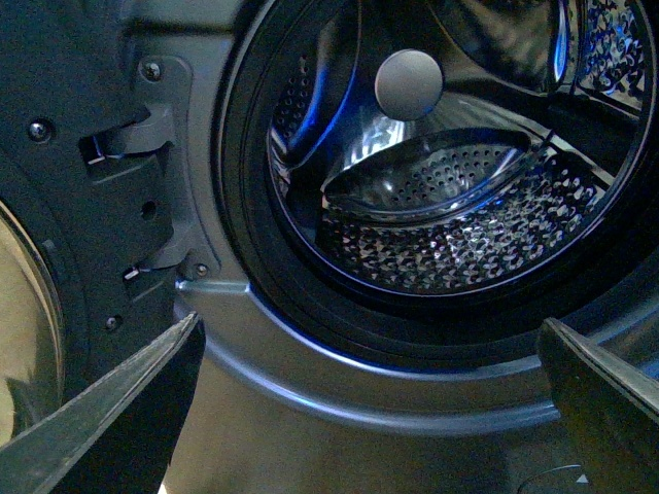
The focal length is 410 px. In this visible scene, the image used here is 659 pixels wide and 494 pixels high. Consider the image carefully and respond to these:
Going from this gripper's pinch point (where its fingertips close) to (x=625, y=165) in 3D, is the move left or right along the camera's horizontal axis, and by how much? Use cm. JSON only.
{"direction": "right", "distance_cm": 25.2}

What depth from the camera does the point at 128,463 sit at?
0.070 metres

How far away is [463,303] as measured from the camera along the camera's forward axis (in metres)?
0.423

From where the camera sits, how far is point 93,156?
226 millimetres

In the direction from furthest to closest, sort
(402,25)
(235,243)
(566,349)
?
(402,25), (235,243), (566,349)

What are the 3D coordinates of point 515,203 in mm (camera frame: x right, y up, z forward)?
(272, 73, 598)

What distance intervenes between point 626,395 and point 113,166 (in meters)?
0.249

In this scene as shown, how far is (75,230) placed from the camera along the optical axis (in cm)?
21.4

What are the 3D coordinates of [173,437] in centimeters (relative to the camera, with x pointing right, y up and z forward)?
(-3.3, -3.9, 8.6)

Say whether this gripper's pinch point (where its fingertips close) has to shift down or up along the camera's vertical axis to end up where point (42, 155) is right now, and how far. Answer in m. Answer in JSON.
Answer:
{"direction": "up", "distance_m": 0.064}

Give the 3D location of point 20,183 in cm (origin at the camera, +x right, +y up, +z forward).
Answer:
(-14.0, 3.1, 18.4)

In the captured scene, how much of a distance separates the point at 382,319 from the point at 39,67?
12.62 inches

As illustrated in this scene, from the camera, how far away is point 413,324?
0.408 meters

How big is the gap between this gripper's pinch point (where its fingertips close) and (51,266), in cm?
18.3

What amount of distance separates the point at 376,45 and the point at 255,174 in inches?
18.61

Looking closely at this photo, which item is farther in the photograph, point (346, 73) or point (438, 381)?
point (346, 73)

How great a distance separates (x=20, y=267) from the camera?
0.634 feet

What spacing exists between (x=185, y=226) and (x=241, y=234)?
4.1 centimetres

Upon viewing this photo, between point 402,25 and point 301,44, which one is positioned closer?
point 301,44

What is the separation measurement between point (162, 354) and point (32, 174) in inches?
6.33

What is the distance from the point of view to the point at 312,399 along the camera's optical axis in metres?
0.418

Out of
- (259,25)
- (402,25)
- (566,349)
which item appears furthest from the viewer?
(402,25)

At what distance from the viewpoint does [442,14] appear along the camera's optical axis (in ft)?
2.091

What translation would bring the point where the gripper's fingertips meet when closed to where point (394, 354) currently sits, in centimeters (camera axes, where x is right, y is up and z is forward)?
(5.3, -7.9, 29.1)

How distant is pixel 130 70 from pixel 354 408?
1.165 feet

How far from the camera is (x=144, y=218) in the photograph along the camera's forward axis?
0.855 ft

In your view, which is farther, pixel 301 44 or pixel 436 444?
pixel 436 444
